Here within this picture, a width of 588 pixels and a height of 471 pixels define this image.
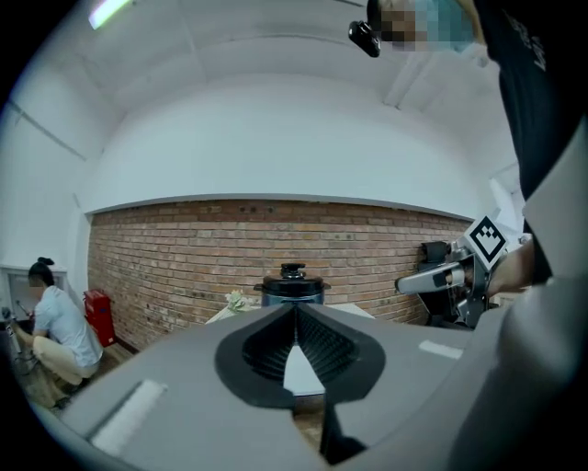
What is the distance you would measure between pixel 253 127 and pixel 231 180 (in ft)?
1.58

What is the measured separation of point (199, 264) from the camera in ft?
2.67

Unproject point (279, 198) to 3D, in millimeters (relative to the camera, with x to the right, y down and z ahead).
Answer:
(-81, -231, 850)

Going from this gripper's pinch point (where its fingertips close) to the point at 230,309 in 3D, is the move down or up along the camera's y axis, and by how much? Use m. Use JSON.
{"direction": "down", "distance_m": 0.348}

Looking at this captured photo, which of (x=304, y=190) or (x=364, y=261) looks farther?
(x=364, y=261)

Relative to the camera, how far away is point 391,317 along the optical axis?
82.4 centimetres

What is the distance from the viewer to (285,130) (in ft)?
2.84

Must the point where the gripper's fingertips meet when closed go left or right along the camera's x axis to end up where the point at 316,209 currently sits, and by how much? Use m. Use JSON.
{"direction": "right", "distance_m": 0.154}

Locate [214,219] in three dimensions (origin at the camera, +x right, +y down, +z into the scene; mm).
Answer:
(-534, -108, 874)

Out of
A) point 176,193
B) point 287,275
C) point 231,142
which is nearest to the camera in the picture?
point 287,275

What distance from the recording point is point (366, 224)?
93.4 centimetres

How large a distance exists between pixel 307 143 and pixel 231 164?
1.748ft

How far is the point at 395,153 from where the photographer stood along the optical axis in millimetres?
912

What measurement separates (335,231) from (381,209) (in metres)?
0.44

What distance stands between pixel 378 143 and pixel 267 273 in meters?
1.32

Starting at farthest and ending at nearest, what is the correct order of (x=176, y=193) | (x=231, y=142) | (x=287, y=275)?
(x=231, y=142)
(x=176, y=193)
(x=287, y=275)

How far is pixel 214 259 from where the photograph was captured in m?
0.83

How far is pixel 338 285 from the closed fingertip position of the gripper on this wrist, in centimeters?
83.9

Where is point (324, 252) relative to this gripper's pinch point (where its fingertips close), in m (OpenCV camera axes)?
(0.199, 0.059, 0.770)

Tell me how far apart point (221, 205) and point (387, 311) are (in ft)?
4.64

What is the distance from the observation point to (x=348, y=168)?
33.11 inches

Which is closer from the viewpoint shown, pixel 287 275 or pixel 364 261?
pixel 287 275

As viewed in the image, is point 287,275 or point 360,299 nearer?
point 287,275

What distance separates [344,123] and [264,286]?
1.30 m

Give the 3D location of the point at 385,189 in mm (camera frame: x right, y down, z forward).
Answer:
(646, -322, 838)

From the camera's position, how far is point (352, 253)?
2.922 feet

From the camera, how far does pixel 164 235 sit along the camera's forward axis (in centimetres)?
82.8
